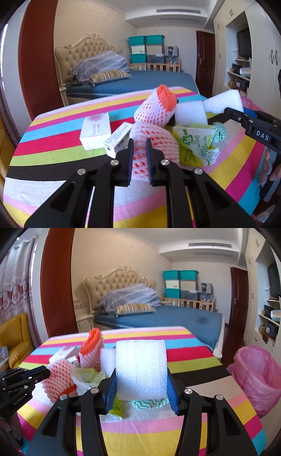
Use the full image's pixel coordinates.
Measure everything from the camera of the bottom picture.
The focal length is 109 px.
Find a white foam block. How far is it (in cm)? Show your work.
Position in the image: (140, 364)
Edges: (115, 370), (166, 368)
Apparent span = √((166 - 115)² + (370 - 368)²) = 51 px
True span ≈ 5.4 cm
Distance from the camera = focal length × true span / apparent span = 109 × 5.4 / 51 = 11.5 cm
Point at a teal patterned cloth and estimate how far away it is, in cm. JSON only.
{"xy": [149, 403], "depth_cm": 14.3}
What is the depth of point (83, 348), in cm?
19.1
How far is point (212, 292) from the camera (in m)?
2.40
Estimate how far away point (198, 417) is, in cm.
4.8
